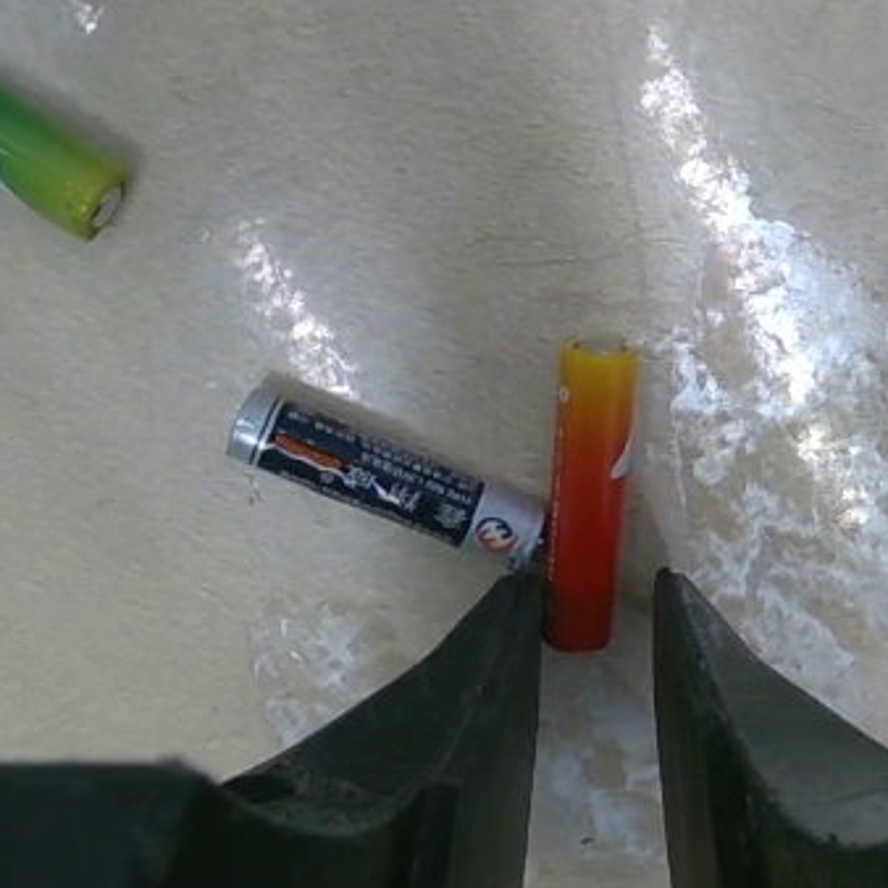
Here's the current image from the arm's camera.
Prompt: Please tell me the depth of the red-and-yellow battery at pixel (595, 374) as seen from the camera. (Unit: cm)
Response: About 13.2 cm from the camera.

